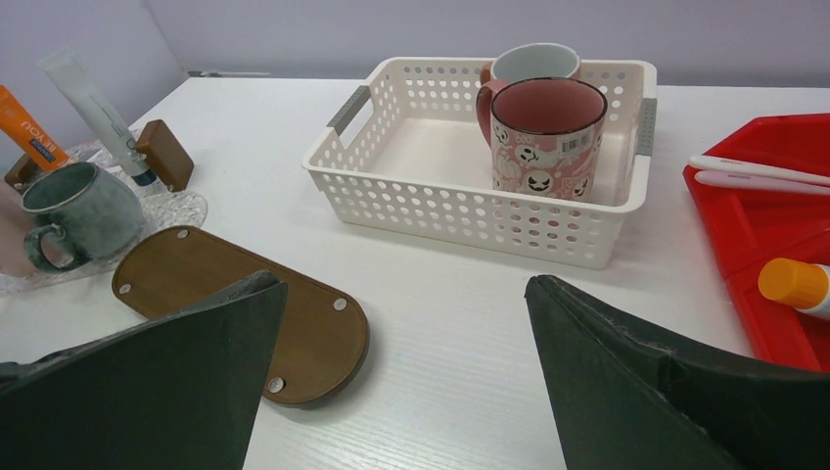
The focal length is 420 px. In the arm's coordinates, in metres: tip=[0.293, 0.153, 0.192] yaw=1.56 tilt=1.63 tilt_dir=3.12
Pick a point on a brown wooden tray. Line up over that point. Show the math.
Brown wooden tray: at (182, 263)
Going straight down, the gripper lands at: (463, 450)
Gap right in the image ≈ -0.266 m
Gap up in the image ≈ 0.179 m
Image right, in the arm's axes = (cos(yaw), sin(yaw)) = (cos(1.56), sin(1.56)) = (0.011, 1.000)
Image up, in the arm's axes = (-sin(yaw), cos(yaw)) = (-1.000, 0.011)
Move = gap right × image right + gap up × image up = -0.266 × (0.011, 1.000) + 0.179 × (-1.000, 0.011) = (-0.182, -0.264) m
Goal = tip + move = (0.293, 0.153) + (-0.182, -0.264) = (0.111, -0.111) m
Length of the move = √((-0.182)² + (-0.264)²) = 0.321 m
Lined up to begin with (within 0.02 m)? 0.321 ≥ 0.02, so no
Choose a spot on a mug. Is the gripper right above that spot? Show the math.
Mug: at (81, 206)
Going straight down, the gripper lands at: (463, 450)
Gap right in the image ≈ -0.368 m
Gap up in the image ≈ 0.227 m
Image right, in the arm's axes = (cos(yaw), sin(yaw)) = (cos(1.56), sin(1.56)) = (0.011, 1.000)
Image up, in the arm's axes = (-sin(yaw), cos(yaw)) = (-1.000, 0.011)
Move = gap right × image right + gap up × image up = -0.368 × (0.011, 1.000) + 0.227 × (-1.000, 0.011) = (-0.231, -0.366) m
Goal = tip + move = (0.293, 0.153) + (-0.231, -0.366) = (0.062, -0.213) m
Length of the move = √((-0.231)² + (-0.366)²) = 0.433 m
Lined up (within 0.02 m)? 0.433 ≥ 0.02, so no
